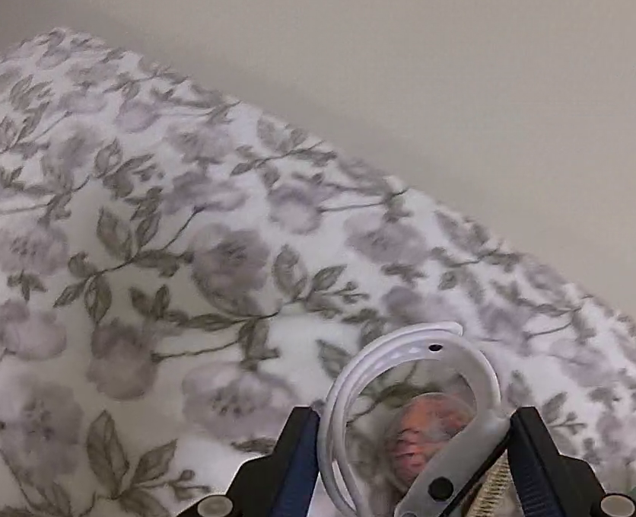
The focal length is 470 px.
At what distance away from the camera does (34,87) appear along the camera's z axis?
18.30 inches

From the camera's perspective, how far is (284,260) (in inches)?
14.71

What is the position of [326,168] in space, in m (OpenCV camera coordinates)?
(0.007, -0.090, 0.464)

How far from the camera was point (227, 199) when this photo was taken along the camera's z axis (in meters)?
0.406

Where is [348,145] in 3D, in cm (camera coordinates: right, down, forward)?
(3.1, -12.3, 50.0)

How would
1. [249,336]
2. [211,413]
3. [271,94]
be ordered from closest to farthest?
[211,413], [249,336], [271,94]

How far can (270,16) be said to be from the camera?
461 millimetres

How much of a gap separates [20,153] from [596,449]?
1.940 feet

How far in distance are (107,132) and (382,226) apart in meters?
0.295

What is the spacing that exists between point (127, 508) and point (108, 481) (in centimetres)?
1.9

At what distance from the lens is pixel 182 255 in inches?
14.00

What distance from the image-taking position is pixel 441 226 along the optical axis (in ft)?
1.447

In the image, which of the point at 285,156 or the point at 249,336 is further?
the point at 285,156

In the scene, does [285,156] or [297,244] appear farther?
[285,156]

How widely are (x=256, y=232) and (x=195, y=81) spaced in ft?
0.862

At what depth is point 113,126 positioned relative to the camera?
443mm

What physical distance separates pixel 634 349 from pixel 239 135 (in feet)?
1.527

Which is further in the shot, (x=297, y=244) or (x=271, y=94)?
(x=271, y=94)

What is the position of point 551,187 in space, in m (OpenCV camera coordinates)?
(0.226, -0.074, 0.415)

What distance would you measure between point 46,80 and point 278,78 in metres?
0.296

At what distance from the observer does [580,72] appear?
34.7cm

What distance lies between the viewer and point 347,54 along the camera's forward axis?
17.55 inches

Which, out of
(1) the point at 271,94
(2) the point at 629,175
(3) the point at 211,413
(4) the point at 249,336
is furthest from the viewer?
(1) the point at 271,94
